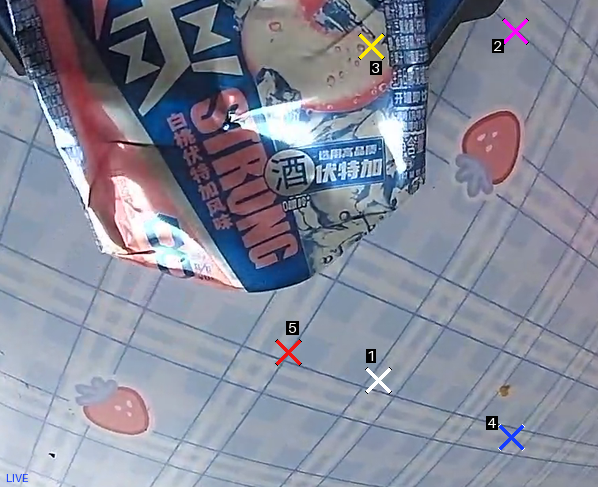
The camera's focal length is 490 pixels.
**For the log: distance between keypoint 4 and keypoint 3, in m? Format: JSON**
{"answer_m": 0.212}

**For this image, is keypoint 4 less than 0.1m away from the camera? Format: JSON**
{"answer": false}

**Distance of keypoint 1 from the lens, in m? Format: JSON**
{"answer_m": 0.183}

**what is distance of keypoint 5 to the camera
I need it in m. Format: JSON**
{"answer_m": 0.169}

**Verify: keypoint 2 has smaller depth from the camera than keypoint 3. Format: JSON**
{"answer": false}

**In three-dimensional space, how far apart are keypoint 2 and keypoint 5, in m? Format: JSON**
{"answer_m": 0.135}

